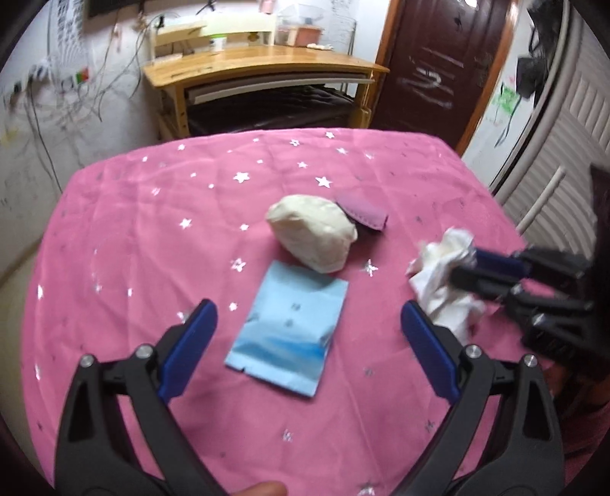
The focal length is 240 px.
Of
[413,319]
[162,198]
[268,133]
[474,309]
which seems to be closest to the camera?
[413,319]

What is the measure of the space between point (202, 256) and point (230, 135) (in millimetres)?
170

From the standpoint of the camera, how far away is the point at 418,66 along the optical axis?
4.067 feet

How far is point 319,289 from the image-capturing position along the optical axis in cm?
13.7

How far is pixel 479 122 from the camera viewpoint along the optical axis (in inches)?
42.08

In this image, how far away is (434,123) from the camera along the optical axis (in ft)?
4.651

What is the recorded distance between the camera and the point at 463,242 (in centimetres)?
13.3

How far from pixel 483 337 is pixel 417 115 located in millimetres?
1845

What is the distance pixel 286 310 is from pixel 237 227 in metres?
0.079

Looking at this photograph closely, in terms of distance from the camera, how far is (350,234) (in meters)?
0.149

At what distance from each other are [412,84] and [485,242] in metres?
1.761

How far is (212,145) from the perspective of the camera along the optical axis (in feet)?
0.770

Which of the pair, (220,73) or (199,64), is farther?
(199,64)

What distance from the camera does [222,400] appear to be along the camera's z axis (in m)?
0.100

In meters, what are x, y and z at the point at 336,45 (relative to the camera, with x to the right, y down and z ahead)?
(0.221, -1.539, 1.373)

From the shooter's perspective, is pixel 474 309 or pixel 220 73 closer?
pixel 474 309

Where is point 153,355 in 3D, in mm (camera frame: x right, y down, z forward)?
(-55, 40, 62)

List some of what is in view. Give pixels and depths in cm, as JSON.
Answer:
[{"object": "cream-coloured crumpled wad", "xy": [313, 237], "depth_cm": 13.1}, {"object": "small purple pouch", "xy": [366, 214], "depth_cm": 16.3}, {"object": "light-blue foil packet", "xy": [290, 328], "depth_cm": 11.7}, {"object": "cloth", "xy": [134, 237], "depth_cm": 15.1}, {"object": "wooden desk", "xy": [263, 73], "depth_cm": 66.8}, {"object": "tissue", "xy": [442, 275], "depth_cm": 13.0}]
